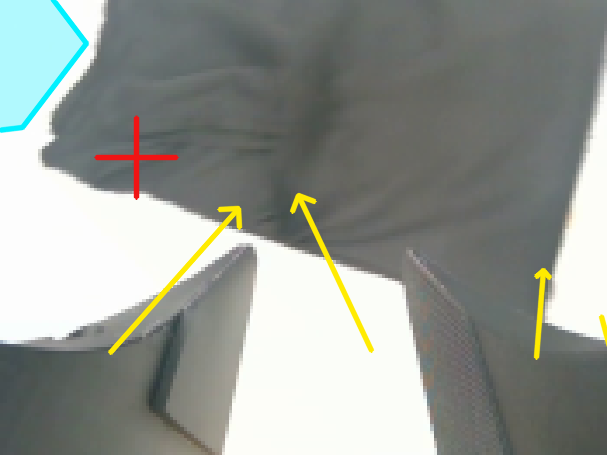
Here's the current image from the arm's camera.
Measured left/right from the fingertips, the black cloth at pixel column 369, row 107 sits 0.028 meters to the right.
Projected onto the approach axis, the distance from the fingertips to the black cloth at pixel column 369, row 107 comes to 0.153 meters.
